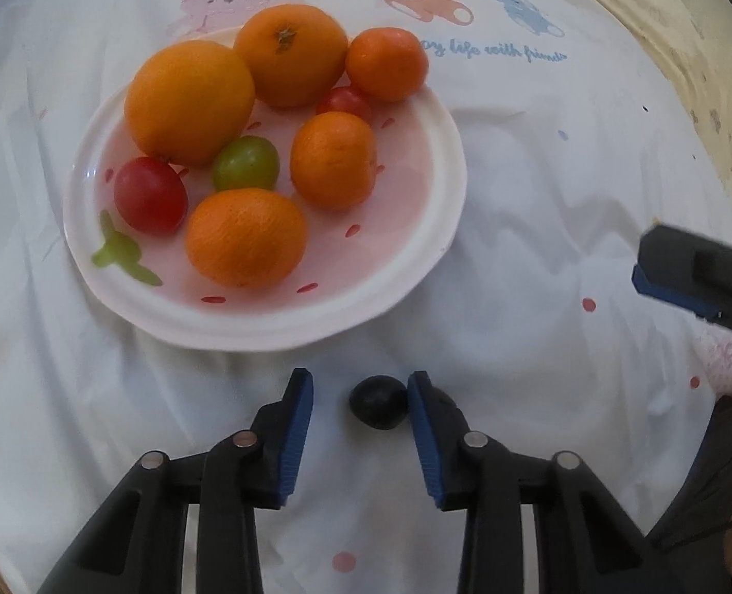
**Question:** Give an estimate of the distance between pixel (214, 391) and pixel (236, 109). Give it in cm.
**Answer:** Close to 11.6 cm.

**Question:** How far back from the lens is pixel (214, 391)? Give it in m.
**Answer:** Depth: 0.113 m.

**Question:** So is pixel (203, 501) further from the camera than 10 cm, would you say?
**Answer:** no

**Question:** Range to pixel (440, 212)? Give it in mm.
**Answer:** It's 132 mm away.

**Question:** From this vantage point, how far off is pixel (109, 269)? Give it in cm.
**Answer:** It's roughly 9.4 cm from the lens.

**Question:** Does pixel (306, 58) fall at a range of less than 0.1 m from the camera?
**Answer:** no

